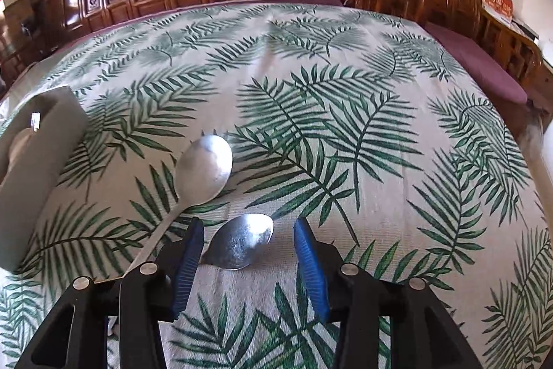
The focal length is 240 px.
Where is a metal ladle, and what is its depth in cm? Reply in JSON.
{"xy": [236, 245], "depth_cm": 12.1}
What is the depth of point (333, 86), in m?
0.217
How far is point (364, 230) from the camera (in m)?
0.127
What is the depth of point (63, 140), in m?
0.185
